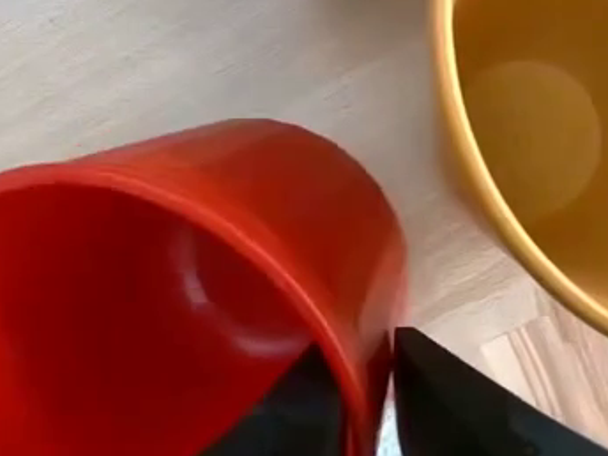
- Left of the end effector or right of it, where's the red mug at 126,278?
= left
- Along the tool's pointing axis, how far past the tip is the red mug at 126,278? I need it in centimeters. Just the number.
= 3.5
